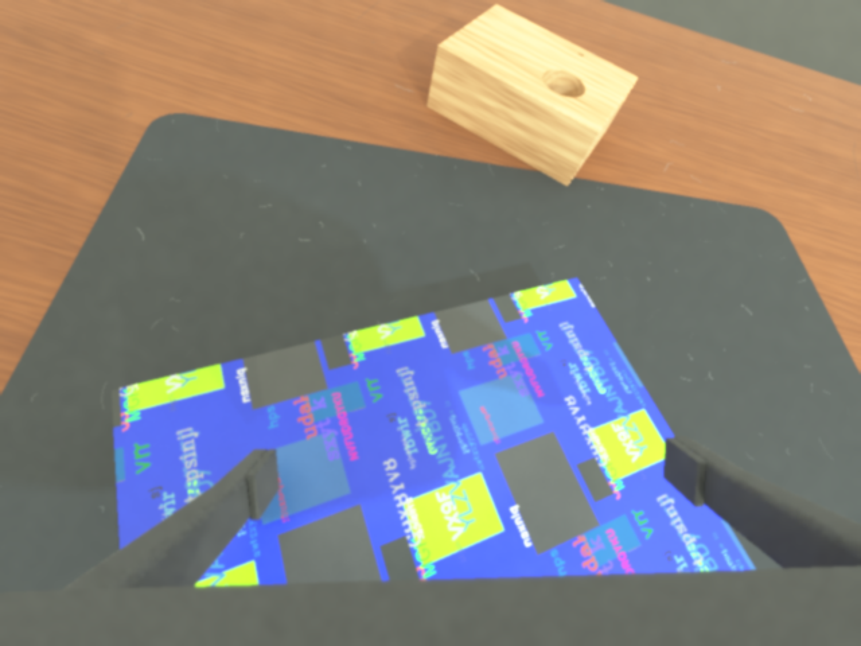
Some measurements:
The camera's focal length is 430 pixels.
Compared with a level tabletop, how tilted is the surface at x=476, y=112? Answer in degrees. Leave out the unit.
90

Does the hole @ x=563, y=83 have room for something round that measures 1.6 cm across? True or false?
True.

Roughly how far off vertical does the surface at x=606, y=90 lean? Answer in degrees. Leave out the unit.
90

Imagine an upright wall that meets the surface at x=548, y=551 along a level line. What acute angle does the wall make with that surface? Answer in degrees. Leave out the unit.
90

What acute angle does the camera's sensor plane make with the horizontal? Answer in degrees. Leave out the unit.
31

